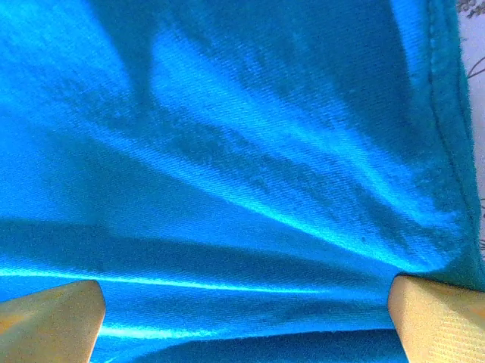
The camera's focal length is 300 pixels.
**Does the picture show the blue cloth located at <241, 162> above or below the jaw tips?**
The blue cloth located at <241, 162> appears above the jaw tips in the picture.

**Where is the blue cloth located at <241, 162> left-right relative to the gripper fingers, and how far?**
It's 0.002 meters left.

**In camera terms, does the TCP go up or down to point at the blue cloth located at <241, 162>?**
Up, in the image.

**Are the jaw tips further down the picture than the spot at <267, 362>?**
No.

